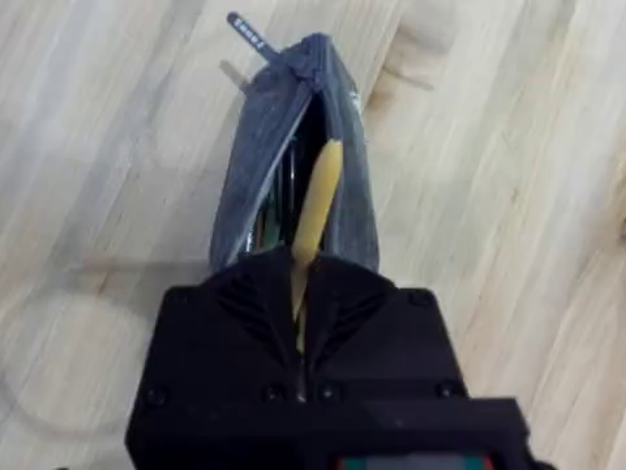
Input: Say how far the surface at (548, 233) is from the surface at (459, 257). I need it in inches. Leave out the unit.
Output: 3.3
Input: Depth to the surface at (548, 233), please. I need it in inches. Leave out the unit.
Output: 16.0
Input: From the camera, how far is the surface at (597, 286) in inches? Leave out the unit.
Output: 16.5
